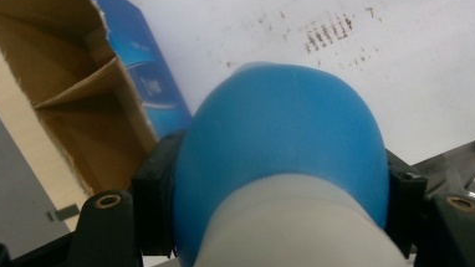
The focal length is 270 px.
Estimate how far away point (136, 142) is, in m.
0.413
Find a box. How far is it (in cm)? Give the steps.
Position in the image: (42, 16)
Endpoints: (29, 102), (154, 43)
Size in pixels = √((154 - 29)² + (102 - 43)²) = 138 px
True size ≈ 16.6 cm
Depth = focal length · true size / size in pixels = 270 · 16.6 / 138 = 32.5 cm
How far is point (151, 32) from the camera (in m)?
0.391
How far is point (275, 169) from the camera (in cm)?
6.7
